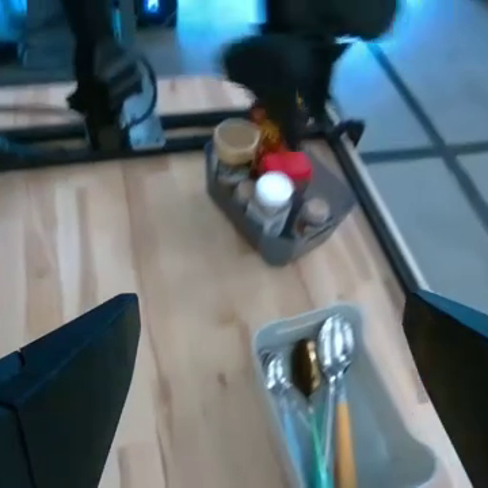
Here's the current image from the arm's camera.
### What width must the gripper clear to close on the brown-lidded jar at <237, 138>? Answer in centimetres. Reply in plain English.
The estimated width of the brown-lidded jar at <237, 138> is 5.2 cm.

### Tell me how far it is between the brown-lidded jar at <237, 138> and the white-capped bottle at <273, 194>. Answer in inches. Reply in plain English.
The straight-line distance between the brown-lidded jar at <237, 138> and the white-capped bottle at <273, 194> is 4.3 in.

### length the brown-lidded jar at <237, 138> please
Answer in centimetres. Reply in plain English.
In the real world, the longest dimension of the brown-lidded jar at <237, 138> is about 8.7 cm.

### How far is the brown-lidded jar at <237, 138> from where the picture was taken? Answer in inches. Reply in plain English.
From where the picture was taken, the brown-lidded jar at <237, 138> is about 23.7 in away.

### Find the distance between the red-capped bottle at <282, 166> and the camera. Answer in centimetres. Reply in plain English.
From the viewpoint of this photo, the red-capped bottle at <282, 166> is 59.7 cm away.

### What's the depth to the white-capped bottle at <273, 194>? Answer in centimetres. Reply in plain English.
The camera sees the white-capped bottle at <273, 194> at a depth of 54.4 cm.

